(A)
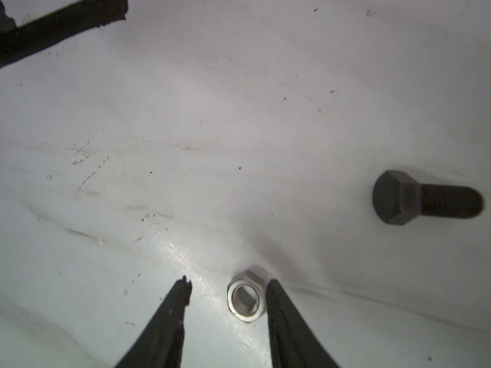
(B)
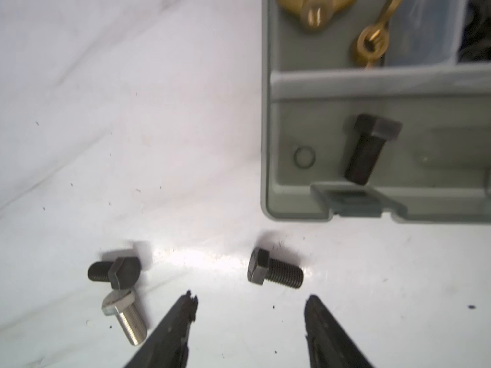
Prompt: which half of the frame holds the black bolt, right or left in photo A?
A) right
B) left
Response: A) right

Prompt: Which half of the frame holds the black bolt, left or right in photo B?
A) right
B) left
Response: B) left

